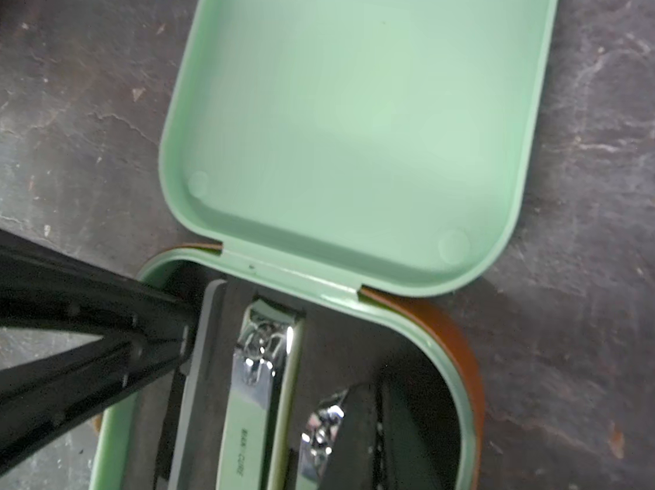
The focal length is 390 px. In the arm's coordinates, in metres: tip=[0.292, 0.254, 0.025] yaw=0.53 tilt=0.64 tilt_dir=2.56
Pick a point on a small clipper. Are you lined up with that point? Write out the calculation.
Small clipper: pixel (318, 433)
Spot straight below the gripper: (403, 390)
Offset right in the image ≈ -0.006 m
Offset up in the image ≈ 0.005 m (measured in the arm's xy plane; from this camera angle, the point appears below the landing spot)
Image right, in the arm's axes = (cos(yaw), sin(yaw)) = (cos(0.53), sin(0.53)) = (0.863, 0.506)
Image up, in the arm's axes = (-sin(yaw), cos(yaw)) = (-0.506, 0.863)
Move = offset right × image right + offset up × image up = -0.006 × (0.863, 0.506) + 0.005 × (-0.506, 0.863) = (-0.008, 0.001) m
New position = tip + move = (0.292, 0.254) + (-0.008, 0.001) = (0.284, 0.255) m
Distance to move = √((-0.008)² + 0.001²) = 0.008 m
Lined up (within 0.02 m)? 0.008 < 0.02, so yes
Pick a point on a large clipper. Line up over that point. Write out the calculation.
Large clipper: pixel (255, 416)
Spot straight below the gripper: (403, 390)
Offset right in the image ≈ -0.038 m
Offset up in the image ≈ -0.006 m
Image right, in the arm's axes = (cos(yaw), sin(yaw)) = (cos(0.53), sin(0.53)) = (0.863, 0.506)
Image up, in the arm's axes = (-sin(yaw), cos(yaw)) = (-0.506, 0.863)
Move = offset right × image right + offset up × image up = -0.038 × (0.863, 0.506) + (-0.006) × (-0.506, 0.863) = (-0.030, -0.024) m
New position = tip + move = (0.292, 0.254) + (-0.030, -0.024) = (0.262, 0.230) m
Distance to move = √((-0.030)² + (-0.024)²) = 0.038 m
Lined up already (within 0.02 m)? 0.038 ≥ 0.02, so no
